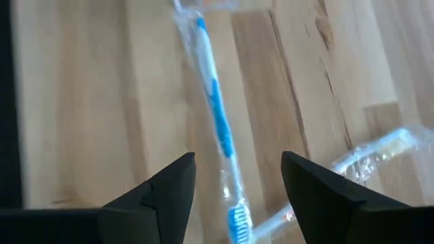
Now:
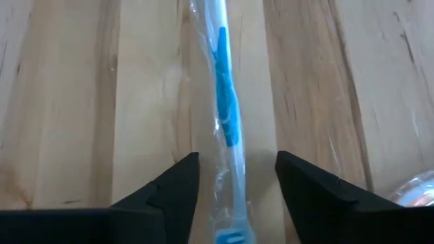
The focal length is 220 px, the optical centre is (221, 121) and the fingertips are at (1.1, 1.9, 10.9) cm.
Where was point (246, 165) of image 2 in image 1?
[240, 169]
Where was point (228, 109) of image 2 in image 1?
[224, 135]
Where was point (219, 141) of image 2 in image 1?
[220, 155]
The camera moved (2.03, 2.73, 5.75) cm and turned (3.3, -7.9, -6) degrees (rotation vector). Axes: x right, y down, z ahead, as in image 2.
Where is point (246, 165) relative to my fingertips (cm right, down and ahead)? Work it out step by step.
Match in image 1: (240, 169)
Lens distortion: small
Without the rotation = (240, 169) rotated by (-3.3, 7.9, 6) degrees = (266, 187)
Shift in y = 187 - 165 = 22 px
Pixels from centre = 187 - 121 = 66 px
Depth = (focal length * move down - pixels from centre * move ahead) / shift = (220 * 2.73 - 66 * 5.75) / 22 = (600.6 - 379.5) / 22 = 221.1 / 22 = 10.0 cm
Right of the camera = (x - centre x) * depth / focal length = (246 - 221) * 10.0 / 220 = 1.1 cm
Down from the camera = (y - centre y) * depth / focal length = (165 - 121) * 10.0 / 220 = 2.0 cm
From the fingertips = (right, down, depth) - fingertips = (1.1, 2.0, 10.0) - (1.1, 1.9, 10.9) = (0.0, 0.1, -0.9) cm
Would the fingertips close on that exact spot? yes
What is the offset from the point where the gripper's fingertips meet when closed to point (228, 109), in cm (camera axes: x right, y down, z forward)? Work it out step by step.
Match in image 1: (224, 135)
Lens distortion: small
Without the rotation = (224, 135) rotated by (-3.3, 7.9, 6) degrees = (252, 150)
Shift in y = 150 - 109 = 41 px
Pixels from centre = 150 - 121 = 29 px
Depth = (focal length * move down - pixels from centre * move ahead) / shift = (220 * 2.73 - 29 * 5.75) / 41 = (600.6 - 166.75) / 41 = 433.85 / 41 = 10.6 cm
Right of the camera = (x - centre x) * depth / focal length = (228 - 221) * 10.6 / 220 = 0.3 cm
Down from the camera = (y - centre y) * depth / focal length = (109 - 121) * 10.6 / 220 = -0.6 cm
From the fingertips = (right, down, depth) - fingertips = (0.3, -0.6, 10.6) - (1.1, 1.9, 10.9) = (-0.8, -2.5, -0.3) cm
Would the fingertips close on that exact spot? no
